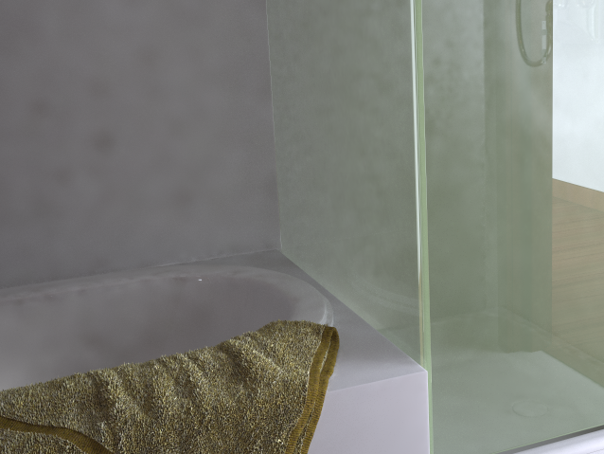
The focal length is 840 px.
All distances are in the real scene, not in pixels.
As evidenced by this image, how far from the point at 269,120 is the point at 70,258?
708mm

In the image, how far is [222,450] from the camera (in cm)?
158

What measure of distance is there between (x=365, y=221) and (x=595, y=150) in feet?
1.78

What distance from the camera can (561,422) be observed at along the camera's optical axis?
1938 mm

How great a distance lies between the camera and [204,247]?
2608 millimetres

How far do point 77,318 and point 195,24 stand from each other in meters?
0.89

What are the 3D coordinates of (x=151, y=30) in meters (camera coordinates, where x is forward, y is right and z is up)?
(2.42, -0.43, 0.56)

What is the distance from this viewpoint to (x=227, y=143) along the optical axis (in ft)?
8.39

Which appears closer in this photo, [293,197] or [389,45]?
[389,45]

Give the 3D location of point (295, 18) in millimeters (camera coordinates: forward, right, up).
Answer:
(2254, -17, 564)

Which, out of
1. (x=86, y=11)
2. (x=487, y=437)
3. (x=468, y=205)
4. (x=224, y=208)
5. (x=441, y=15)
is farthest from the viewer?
(x=224, y=208)

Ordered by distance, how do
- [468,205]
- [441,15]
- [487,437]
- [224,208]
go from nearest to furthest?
[441,15] < [468,205] < [487,437] < [224,208]

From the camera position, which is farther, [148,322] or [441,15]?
[148,322]

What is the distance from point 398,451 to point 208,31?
53.1 inches

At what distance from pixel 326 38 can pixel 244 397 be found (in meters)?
0.92

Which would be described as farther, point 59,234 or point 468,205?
point 59,234

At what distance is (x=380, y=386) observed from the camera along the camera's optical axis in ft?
5.54

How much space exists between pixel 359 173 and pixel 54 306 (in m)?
0.92

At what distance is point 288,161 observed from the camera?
249 cm

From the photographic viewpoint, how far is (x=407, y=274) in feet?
5.82

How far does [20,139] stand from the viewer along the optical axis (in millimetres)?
2371

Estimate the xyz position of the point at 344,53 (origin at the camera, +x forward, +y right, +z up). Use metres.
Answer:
(1.95, 0.10, 0.41)

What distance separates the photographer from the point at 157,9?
2.41m
